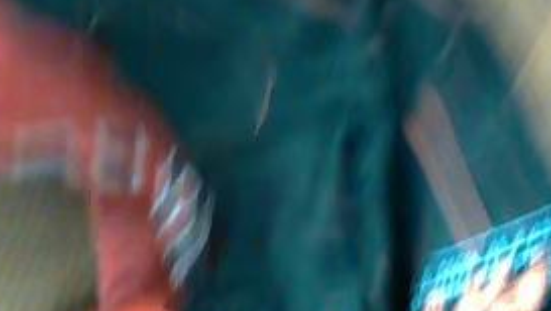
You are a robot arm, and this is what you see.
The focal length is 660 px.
How far is the point at [21, 168] from where the picture was taken?
(1) 44.8 cm
(2) 21.5 cm
2
How far from the camera would you say the point at [467, 39] is?
(1) 13.9 cm
(2) 20.7 cm
(3) 30.9 cm
2
Given 30 cm, is the point at [297, 110] nearer the camera than that?
(1) Yes
(2) No
1
Give me the range from the camera to the point at [432, 29].
(1) 10.4 cm
(2) 20.6 cm
2
